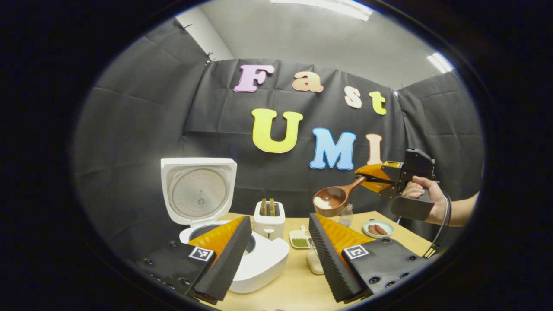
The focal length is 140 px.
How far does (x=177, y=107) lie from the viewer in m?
0.736

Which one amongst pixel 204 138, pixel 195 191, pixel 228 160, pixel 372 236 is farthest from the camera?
pixel 204 138

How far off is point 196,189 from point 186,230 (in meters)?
0.171

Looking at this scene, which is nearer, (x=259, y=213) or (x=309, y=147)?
(x=259, y=213)

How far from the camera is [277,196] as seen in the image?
0.957 m

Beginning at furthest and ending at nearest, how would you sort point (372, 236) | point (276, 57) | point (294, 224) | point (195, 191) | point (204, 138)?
1. point (276, 57)
2. point (204, 138)
3. point (294, 224)
4. point (372, 236)
5. point (195, 191)

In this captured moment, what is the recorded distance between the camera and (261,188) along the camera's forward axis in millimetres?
946

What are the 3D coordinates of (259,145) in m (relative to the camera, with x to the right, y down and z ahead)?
(-0.124, -0.105, 0.936)

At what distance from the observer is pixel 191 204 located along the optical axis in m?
0.372

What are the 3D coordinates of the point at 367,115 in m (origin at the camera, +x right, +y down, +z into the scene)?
(0.801, -0.437, 0.982)

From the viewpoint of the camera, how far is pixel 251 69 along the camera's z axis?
3.096 feet

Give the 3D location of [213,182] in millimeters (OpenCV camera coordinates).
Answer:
(-209, 87, 411)

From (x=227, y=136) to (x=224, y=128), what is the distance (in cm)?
7.1

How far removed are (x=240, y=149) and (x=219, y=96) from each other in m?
0.524

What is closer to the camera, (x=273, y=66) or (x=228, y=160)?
(x=228, y=160)

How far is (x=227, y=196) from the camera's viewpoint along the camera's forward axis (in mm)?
481

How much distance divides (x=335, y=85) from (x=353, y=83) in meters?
0.231

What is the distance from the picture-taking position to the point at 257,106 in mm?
942

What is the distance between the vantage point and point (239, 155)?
3.036 ft

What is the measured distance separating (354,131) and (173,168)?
1176mm

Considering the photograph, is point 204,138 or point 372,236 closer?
point 372,236

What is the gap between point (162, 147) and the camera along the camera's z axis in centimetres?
66.5

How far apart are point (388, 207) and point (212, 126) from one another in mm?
1738
